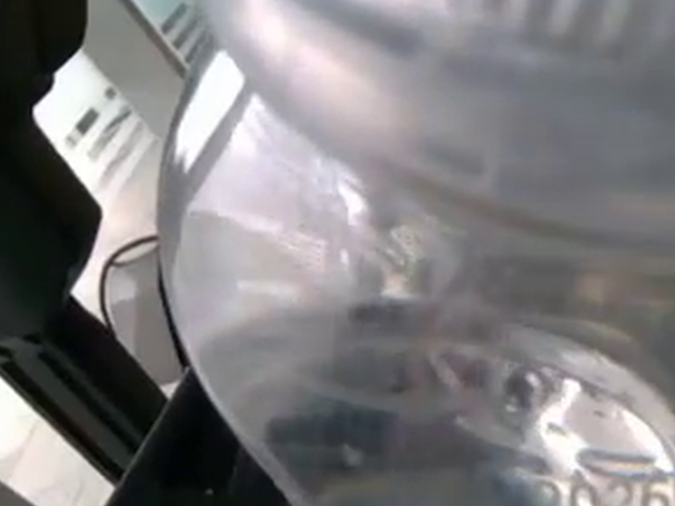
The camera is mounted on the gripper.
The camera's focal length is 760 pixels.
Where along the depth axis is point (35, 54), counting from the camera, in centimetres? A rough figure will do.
~25 centimetres.
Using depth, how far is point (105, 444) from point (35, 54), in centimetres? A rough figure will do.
~18 centimetres.
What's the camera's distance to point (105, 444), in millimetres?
~352 millimetres.
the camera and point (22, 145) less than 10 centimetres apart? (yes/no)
No.
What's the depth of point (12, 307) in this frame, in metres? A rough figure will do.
~0.30 metres.
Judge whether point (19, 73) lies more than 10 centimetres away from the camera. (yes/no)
Yes.
